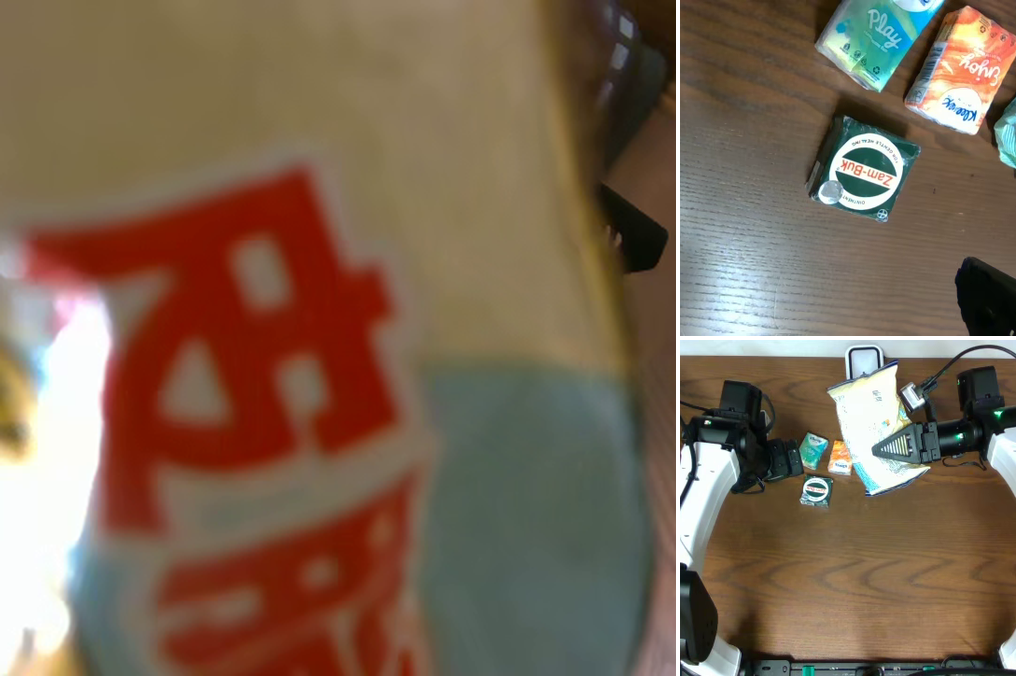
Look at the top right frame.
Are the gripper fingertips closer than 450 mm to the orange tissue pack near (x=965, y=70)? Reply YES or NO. YES.
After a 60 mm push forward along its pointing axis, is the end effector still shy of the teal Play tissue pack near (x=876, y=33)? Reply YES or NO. YES.
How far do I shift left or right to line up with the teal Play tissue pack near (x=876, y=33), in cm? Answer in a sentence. The sideways correction needed to align the end effector with the teal Play tissue pack near (x=876, y=33) is 4 cm right.
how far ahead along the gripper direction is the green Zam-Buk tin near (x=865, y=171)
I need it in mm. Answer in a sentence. The green Zam-Buk tin near (x=865, y=171) lies ahead of the gripper tips, along the gripper axis, by 115 mm.
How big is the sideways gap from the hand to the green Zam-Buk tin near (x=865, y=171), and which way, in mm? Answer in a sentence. The arm's lateral step to align the jaws with the green Zam-Buk tin near (x=865, y=171) is 40 mm right.
